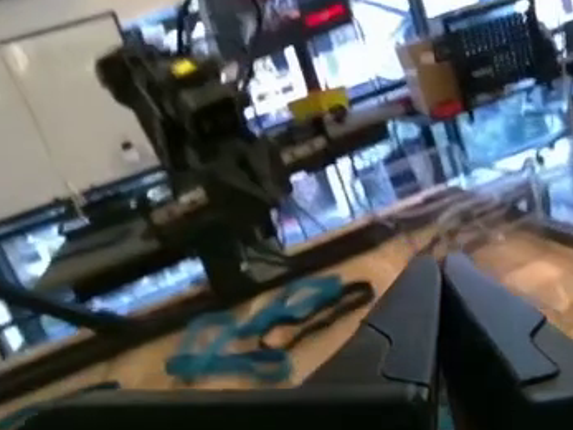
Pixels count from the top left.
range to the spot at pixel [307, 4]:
1351 mm
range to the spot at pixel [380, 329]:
71 mm
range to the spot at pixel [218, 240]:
752 mm
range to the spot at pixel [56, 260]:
1239 mm
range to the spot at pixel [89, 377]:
722 mm
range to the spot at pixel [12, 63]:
3216 mm
